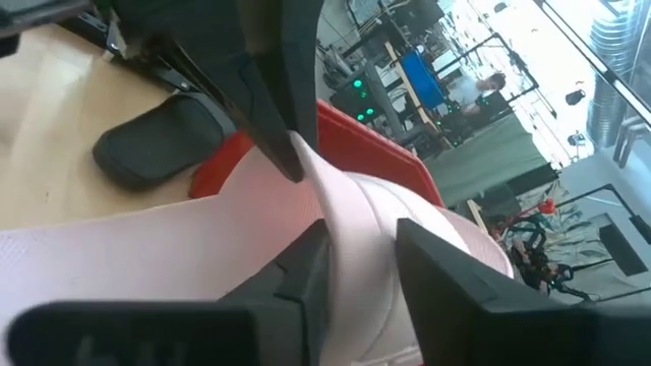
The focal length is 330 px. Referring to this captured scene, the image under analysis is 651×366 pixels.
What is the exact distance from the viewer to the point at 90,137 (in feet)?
1.26

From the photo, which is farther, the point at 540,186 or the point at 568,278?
the point at 540,186

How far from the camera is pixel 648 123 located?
3.27 meters

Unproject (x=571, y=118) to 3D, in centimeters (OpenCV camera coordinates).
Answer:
(269.5, -69.3, 355.4)

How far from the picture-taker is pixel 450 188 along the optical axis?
14.436ft

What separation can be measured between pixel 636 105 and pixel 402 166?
3.89m

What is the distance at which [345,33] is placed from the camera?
13.886ft

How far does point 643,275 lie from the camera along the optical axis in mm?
2843

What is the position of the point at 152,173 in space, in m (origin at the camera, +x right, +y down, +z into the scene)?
(-0.208, -0.011, 0.399)

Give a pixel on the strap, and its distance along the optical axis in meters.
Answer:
(367,239), 0.098 meters

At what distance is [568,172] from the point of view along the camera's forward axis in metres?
3.58

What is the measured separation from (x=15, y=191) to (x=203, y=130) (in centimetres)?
24.5

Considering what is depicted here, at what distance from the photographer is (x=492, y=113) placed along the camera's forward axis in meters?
3.65

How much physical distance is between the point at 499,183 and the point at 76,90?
14.617 feet

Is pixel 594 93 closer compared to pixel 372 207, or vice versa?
pixel 372 207

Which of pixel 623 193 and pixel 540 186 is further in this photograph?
pixel 540 186

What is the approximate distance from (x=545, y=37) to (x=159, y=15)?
4575mm

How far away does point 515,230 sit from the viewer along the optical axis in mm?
3408
